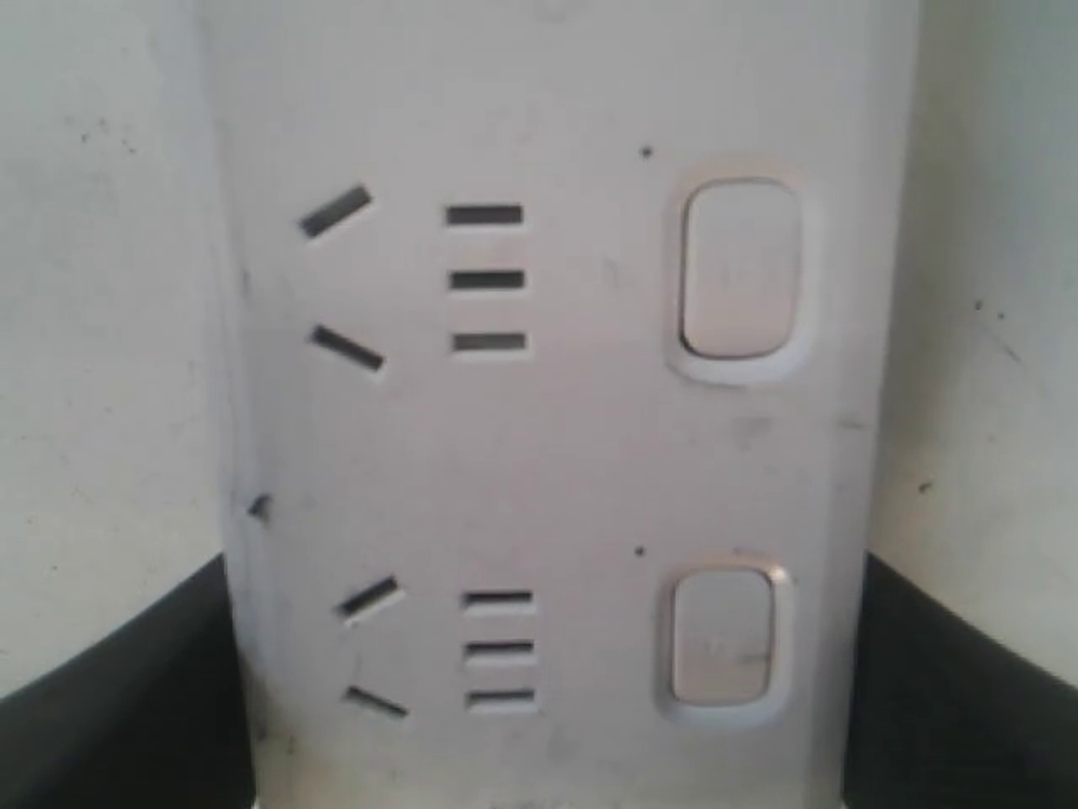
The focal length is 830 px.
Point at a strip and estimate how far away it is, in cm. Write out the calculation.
Position in the image: (556, 440)
Edge pixels: (214, 404), (880, 404)
Size in pixels = 880 - 214 = 666 px
Physical size ≈ 6.6 cm
Depth = focal length × physical size / size in pixels = 830 × 6.6 / 666 = 8.2 cm
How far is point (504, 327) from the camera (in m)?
0.08
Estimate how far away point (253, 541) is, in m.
0.09
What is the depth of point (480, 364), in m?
0.08
